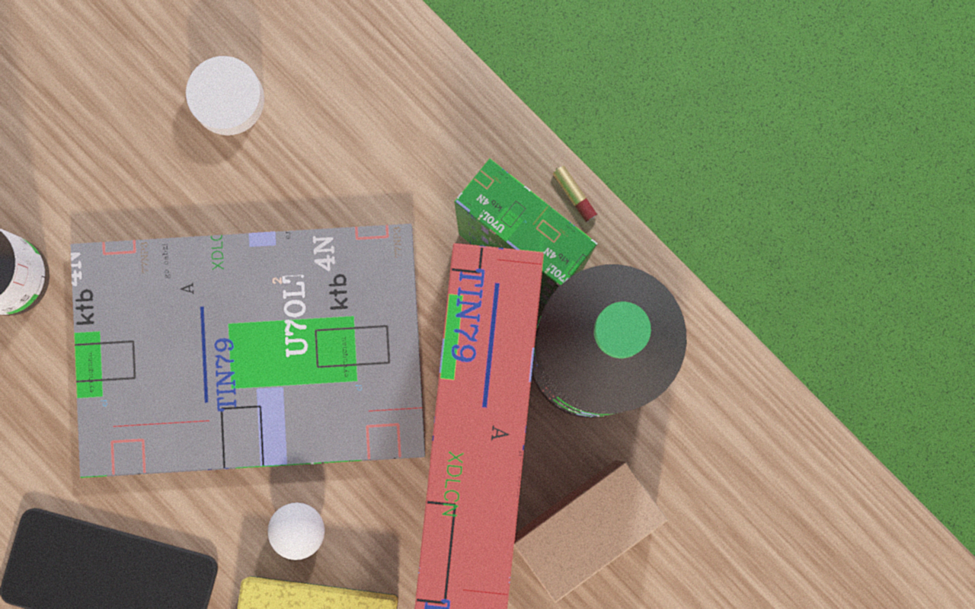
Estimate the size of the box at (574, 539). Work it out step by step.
Real size ≈ 9.3 cm
Endpoints: (532, 570), (644, 488)
Size in pixels = √((644 − 532)² + (570 − 488)²) = 139 px
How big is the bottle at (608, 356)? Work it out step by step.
Real size ≈ 9.0 cm
Endpoints: (603, 416), (618, 264)
Size in pixels = √((618 − 603)² + (416 − 264)²) = 153 px
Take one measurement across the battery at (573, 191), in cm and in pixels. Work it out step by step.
Real size ≈ 4.6 cm
Endpoints: (557, 167), (592, 219)
Size in pixels = √((592 − 557)² + (219 − 167)²) = 63 px
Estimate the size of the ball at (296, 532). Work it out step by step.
Real size ≈ 3.9 cm
Endpoints: (296, 503), (296, 559)
Size in pixels = 559 − 503 = 56 px
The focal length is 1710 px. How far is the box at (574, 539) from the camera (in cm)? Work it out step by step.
Distance from the camera = focal length × real size / size in pixels = 1710 × 9.3 / 139 = 114.4 cm
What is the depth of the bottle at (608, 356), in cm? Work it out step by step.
Distance from the camera = focal length × real size / size in pixels = 1710 × 9.0 / 153 = 100.6 cm
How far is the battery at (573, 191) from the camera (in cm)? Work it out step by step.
Distance from the camera = focal length × real size / size in pixels = 1710 × 4.6 / 63 = 124.9 cm
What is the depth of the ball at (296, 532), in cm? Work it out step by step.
Distance from the camera = focal length × real size / size in pixels = 1710 × 3.9 / 56 = 119.1 cm
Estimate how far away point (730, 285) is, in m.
2.036
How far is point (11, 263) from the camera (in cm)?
114.6
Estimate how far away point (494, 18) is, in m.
2.062
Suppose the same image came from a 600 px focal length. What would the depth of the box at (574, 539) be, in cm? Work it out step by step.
Distance from the camera = focal length × real size / size in pixels = 600 × 9.3 / 139 = 40.1 cm
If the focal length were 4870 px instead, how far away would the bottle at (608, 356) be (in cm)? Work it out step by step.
Distance from the camera = focal length × real size / size in pixels = 4870 × 9.0 / 153 = 286.5 cm
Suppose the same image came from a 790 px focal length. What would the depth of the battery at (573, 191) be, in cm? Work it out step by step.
Distance from the camera = focal length × real size / size in pixels = 790 × 4.6 / 63 = 57.7 cm
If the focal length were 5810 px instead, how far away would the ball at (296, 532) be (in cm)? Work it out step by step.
Distance from the camera = focal length × real size / size in pixels = 5810 × 3.9 / 56 = 404.6 cm
